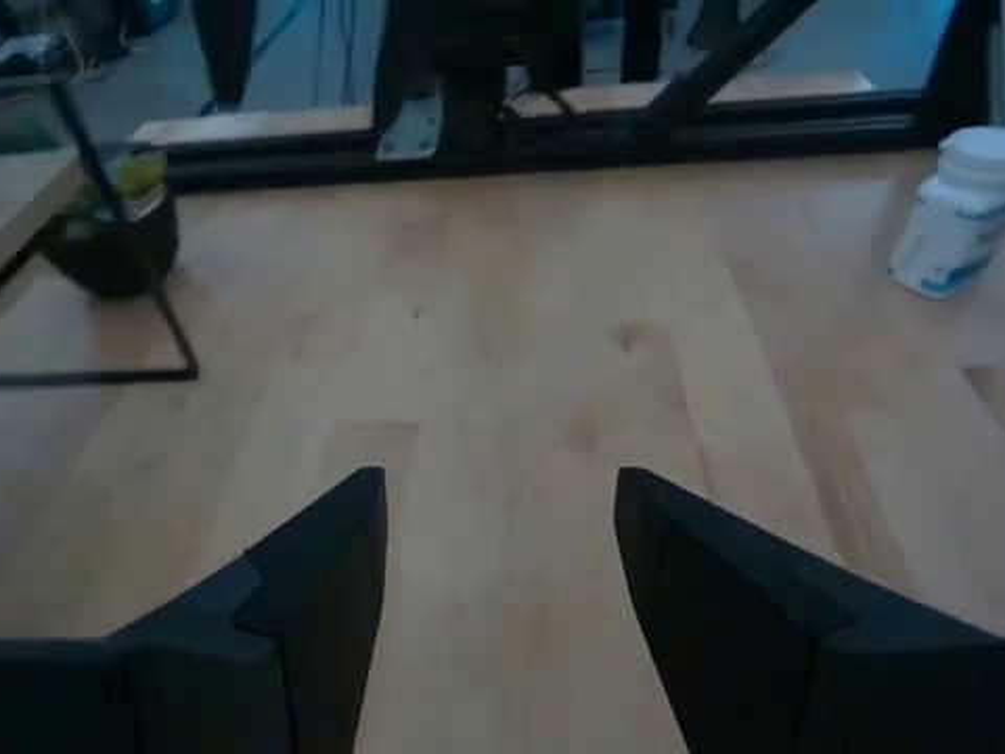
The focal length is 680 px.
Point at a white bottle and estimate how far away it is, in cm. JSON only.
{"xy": [976, 195], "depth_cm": 35.1}
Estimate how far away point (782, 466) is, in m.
0.317
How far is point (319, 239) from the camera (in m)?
0.522
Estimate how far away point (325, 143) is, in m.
0.614
